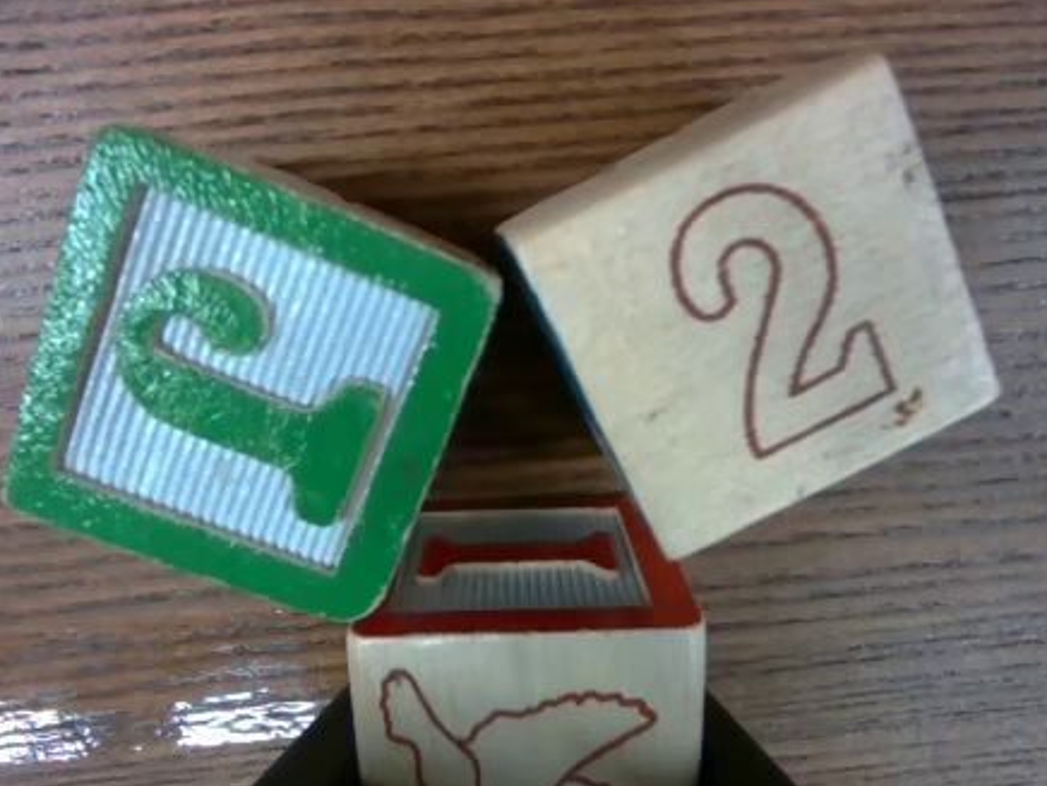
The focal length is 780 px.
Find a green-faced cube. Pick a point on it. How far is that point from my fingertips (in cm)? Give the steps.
Where the fingertips would meet: pixel (528, 707), depth ≈ 9.5 cm
Green-faced cube: pixel (267, 325), depth ≈ 5.6 cm
Ahead = object depth − fingertip depth = 5.6 − 9.5 = -3.9 cm
Right of the fingertips ≈ -1.9 cm
Down from the fingertips ≈ -4.2 cm
Distance = √(ahead² + right² + down²) = √((-3.9)² + (-1.9)² + (-4.2)²) = 6.0 cm
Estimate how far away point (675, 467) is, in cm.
6.2
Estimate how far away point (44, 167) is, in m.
0.08
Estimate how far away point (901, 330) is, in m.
0.06
